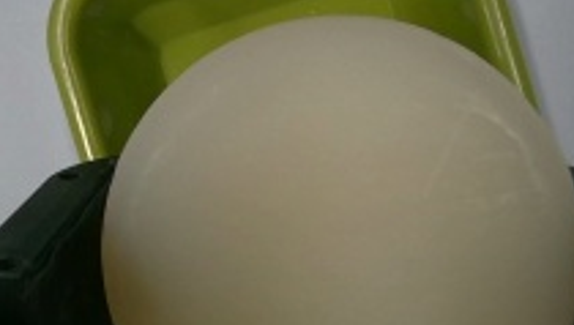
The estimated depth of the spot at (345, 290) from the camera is 0.073 m.
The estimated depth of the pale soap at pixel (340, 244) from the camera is 0.072 m.
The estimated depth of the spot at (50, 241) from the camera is 0.070 m.
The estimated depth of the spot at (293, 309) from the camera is 0.074 m.
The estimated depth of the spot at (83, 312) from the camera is 0.076 m.
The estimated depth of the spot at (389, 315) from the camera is 0.073 m.
